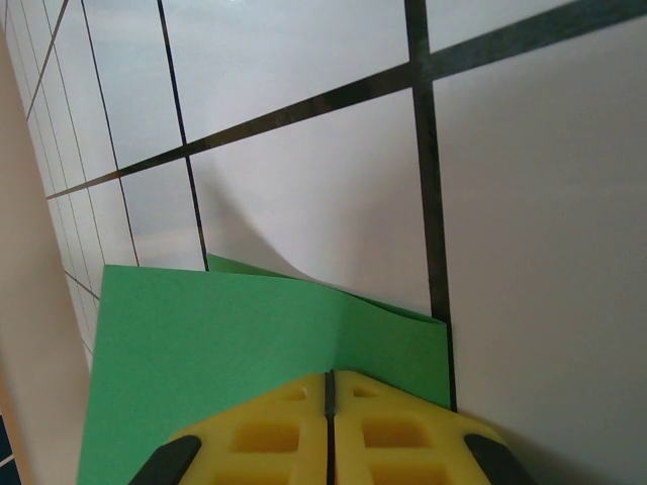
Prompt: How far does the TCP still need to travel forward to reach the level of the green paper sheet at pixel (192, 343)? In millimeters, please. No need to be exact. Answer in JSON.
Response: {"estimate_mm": 24}

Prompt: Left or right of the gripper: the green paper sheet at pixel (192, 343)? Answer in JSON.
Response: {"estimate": "left"}

